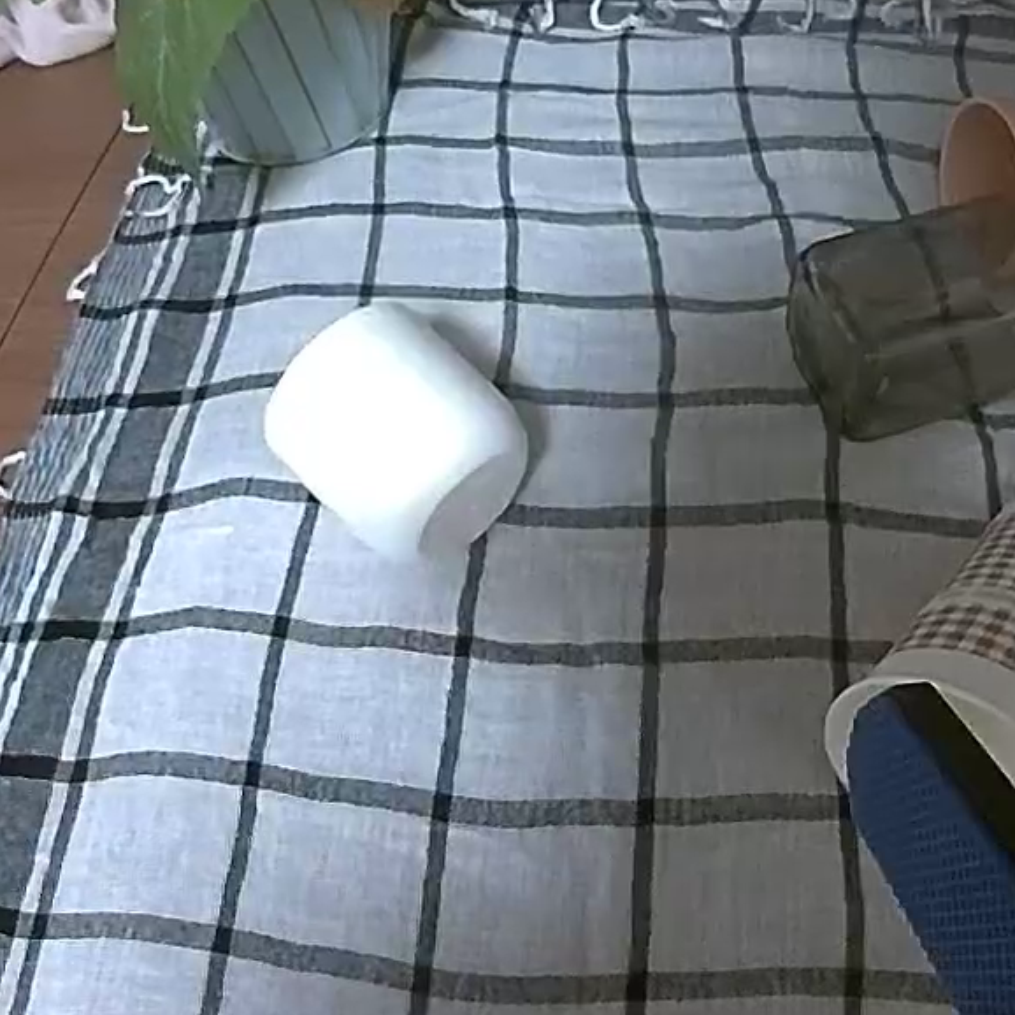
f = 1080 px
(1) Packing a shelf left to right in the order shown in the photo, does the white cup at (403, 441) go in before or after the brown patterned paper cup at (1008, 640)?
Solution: Before
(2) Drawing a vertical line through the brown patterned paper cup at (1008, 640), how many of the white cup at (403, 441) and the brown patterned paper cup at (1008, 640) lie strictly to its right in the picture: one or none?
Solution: None
